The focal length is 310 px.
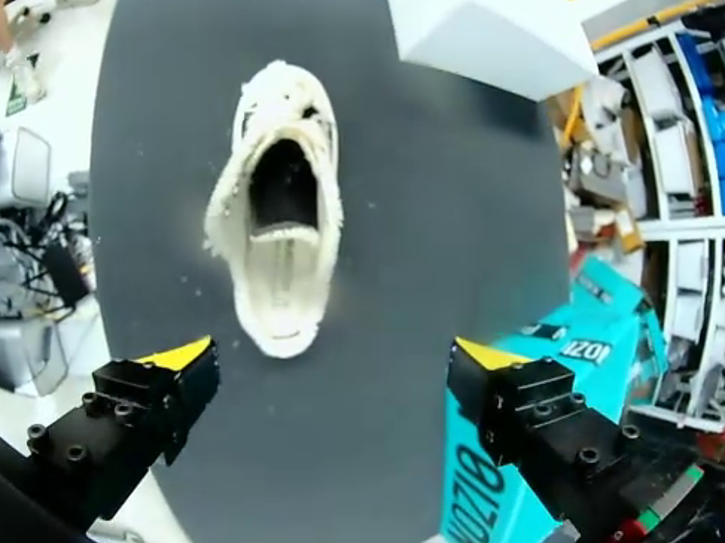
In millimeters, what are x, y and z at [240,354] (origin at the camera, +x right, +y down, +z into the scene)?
(-118, 85, 288)

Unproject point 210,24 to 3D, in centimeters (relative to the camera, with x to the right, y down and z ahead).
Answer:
(-16.5, -27.1, 23.9)

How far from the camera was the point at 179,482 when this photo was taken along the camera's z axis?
0.266 meters

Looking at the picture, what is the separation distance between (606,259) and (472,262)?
1.512 meters

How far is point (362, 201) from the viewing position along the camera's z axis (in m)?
0.325

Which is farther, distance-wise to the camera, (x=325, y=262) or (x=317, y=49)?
(x=317, y=49)

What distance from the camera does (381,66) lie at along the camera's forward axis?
1.054 ft

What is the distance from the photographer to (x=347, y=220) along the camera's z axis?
0.321 m

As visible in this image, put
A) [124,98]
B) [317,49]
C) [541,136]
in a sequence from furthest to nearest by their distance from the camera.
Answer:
[541,136]
[317,49]
[124,98]

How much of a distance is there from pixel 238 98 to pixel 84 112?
3.277 ft

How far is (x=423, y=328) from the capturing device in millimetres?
365

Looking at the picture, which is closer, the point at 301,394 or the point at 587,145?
the point at 301,394

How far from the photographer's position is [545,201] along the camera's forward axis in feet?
1.470

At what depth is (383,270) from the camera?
340 mm

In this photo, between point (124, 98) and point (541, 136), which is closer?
point (124, 98)

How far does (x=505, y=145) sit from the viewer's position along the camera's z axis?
40.5 centimetres

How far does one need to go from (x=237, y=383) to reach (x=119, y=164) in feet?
0.816

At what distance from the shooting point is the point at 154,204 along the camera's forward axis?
24.5 centimetres

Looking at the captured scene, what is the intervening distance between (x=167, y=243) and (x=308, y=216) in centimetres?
14.4

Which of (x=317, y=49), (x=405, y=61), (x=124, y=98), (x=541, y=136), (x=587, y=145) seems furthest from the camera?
(x=587, y=145)

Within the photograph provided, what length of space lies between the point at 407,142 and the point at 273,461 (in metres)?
0.403

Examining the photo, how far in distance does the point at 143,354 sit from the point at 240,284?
0.140 metres

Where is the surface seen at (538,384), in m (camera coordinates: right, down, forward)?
(0.047, 0.031, 0.071)
